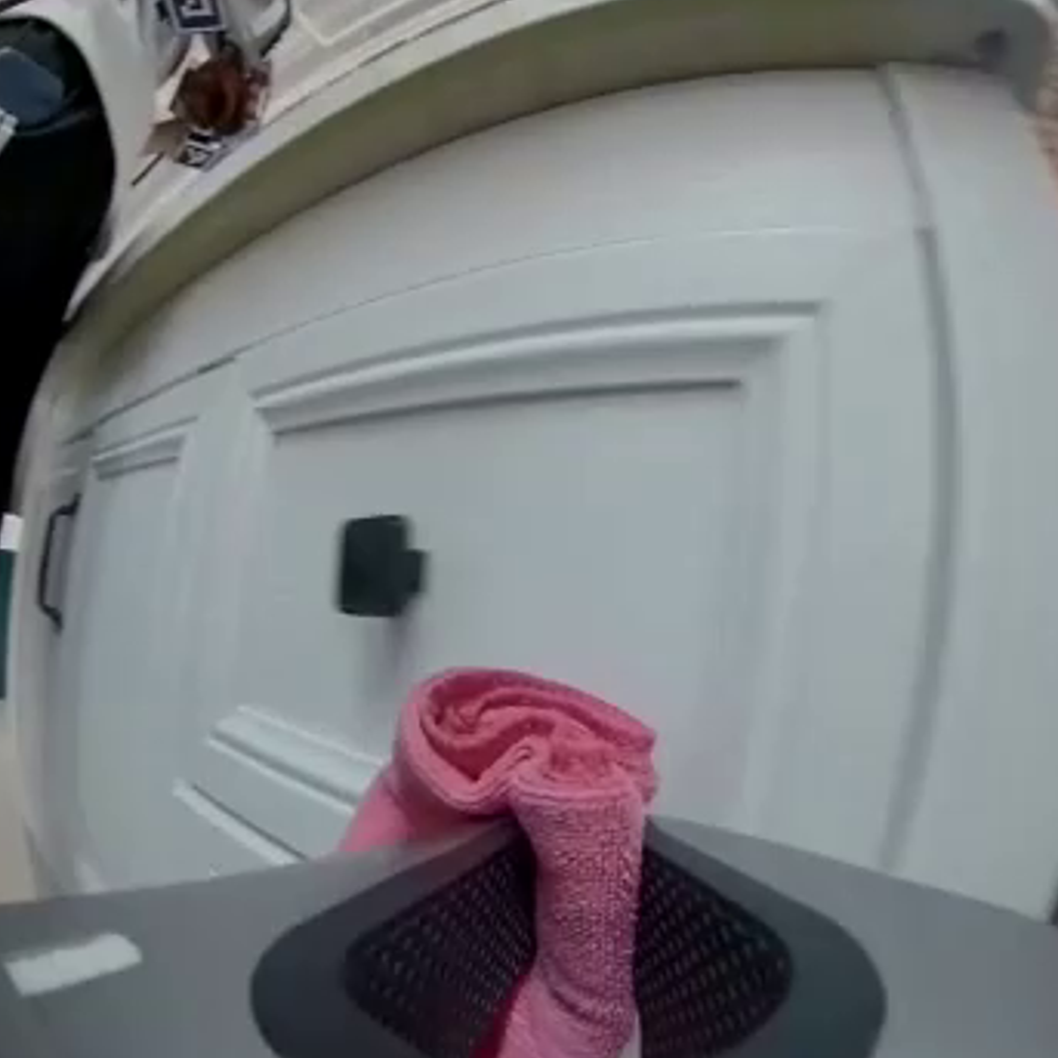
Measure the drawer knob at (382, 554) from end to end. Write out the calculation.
Real size ≈ 3.0 cm
Edges: (382, 516), (382, 618)
Size in the image = 618 - 516 = 102 px
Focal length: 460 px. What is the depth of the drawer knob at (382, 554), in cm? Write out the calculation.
Depth = focal length × real size / size in the image = 460 × 3.0 / 102 = 13.5 cm
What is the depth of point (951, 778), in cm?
9.0
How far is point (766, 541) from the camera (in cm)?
10.9
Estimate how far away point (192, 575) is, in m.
0.190
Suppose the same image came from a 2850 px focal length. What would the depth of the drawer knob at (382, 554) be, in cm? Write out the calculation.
Depth = focal length × real size / size in the image = 2850 × 3.0 / 102 = 83.8 cm
